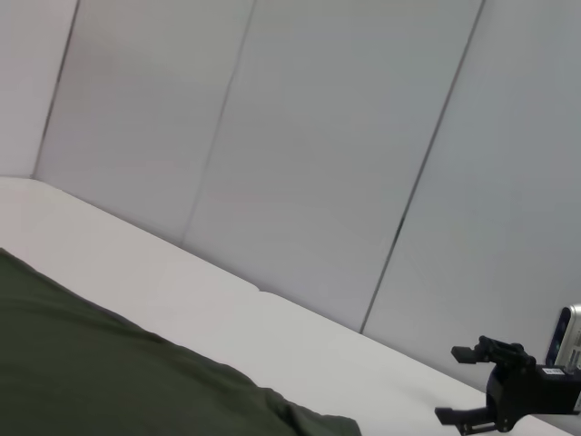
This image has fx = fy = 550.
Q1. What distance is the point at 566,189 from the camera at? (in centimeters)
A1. 78.1 cm

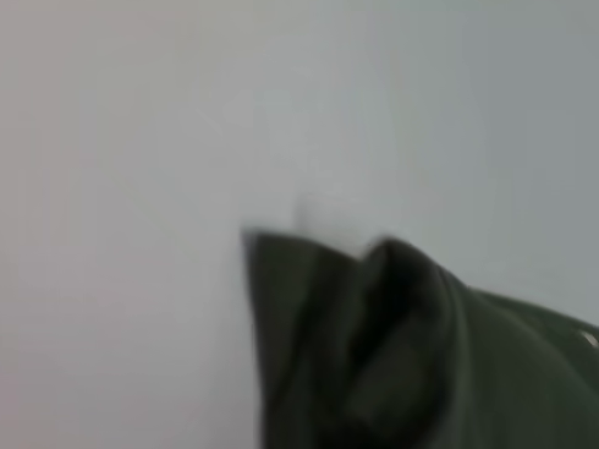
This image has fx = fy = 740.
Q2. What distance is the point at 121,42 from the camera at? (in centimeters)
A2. 19.6 cm

